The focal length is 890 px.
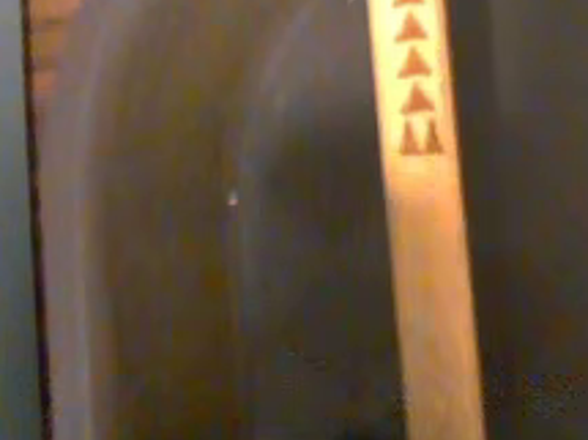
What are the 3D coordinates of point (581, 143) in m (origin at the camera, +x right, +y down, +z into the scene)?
(0.032, -0.009, 0.096)

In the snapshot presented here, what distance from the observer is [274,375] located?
0.105m

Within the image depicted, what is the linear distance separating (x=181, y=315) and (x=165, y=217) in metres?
0.011

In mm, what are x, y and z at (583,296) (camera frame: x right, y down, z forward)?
(32, 9, 95)

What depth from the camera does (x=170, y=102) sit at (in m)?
0.104

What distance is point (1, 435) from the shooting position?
104 mm

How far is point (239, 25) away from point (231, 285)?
1.17 inches

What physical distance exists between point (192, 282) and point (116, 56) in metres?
0.026

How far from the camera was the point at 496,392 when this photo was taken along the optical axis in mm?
97

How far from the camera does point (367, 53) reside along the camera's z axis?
0.341 feet

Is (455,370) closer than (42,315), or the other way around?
(455,370)

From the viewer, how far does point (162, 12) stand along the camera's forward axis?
0.101 m

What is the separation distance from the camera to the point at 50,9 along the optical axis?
0.381 feet

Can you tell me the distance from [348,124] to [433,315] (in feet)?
0.104

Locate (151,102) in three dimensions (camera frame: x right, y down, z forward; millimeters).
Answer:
(-15, -13, 102)

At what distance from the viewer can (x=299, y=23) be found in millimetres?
106

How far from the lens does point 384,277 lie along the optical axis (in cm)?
10.2
